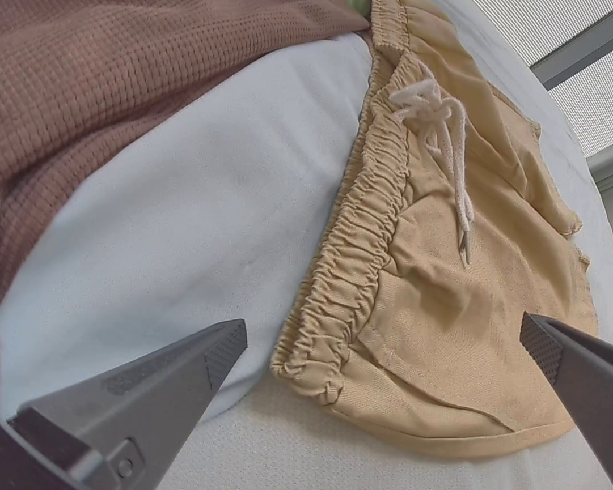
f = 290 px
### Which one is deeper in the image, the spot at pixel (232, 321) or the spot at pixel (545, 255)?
spot at pixel (545, 255)

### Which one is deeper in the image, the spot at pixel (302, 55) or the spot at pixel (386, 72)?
spot at pixel (386, 72)

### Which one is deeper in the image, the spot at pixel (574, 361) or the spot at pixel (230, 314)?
spot at pixel (230, 314)

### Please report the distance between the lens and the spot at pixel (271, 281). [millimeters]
114

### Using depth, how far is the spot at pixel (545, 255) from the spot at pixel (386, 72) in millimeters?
257

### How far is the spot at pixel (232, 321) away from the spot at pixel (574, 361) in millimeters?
101

